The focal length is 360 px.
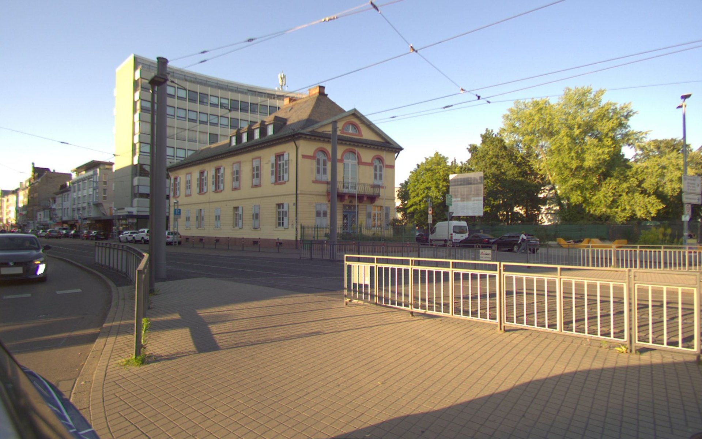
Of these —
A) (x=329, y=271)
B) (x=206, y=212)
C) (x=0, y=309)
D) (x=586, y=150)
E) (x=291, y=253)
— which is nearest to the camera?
(x=0, y=309)

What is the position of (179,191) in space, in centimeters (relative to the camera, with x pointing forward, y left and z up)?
(4392, 1995, 316)

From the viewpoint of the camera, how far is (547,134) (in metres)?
50.8

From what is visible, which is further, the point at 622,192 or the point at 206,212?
the point at 622,192

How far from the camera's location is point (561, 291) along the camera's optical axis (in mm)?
8845

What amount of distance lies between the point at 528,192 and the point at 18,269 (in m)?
59.0

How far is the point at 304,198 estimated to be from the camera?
95.0 feet

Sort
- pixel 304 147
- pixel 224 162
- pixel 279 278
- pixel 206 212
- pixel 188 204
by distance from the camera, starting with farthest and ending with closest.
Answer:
pixel 188 204 → pixel 206 212 → pixel 224 162 → pixel 304 147 → pixel 279 278

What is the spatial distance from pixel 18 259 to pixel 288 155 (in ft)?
67.1

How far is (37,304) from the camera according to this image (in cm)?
787

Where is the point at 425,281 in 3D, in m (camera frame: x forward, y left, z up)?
(10.51, -2.29, -1.78)

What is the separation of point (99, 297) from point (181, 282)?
74.9 inches

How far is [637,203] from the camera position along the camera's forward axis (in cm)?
4847

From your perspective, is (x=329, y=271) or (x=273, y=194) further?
(x=273, y=194)

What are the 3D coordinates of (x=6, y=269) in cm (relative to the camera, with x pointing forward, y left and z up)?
(1067, 991, -144)

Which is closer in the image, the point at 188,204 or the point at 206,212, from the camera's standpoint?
the point at 206,212

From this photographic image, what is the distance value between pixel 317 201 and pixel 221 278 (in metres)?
18.5

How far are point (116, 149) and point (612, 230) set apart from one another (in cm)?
7210

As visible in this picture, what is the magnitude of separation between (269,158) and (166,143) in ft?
115

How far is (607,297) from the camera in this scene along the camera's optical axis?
8.00 meters

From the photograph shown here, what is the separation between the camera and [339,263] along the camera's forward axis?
636 inches

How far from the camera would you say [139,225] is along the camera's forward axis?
66801 millimetres

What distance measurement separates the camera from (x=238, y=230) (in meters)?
34.7
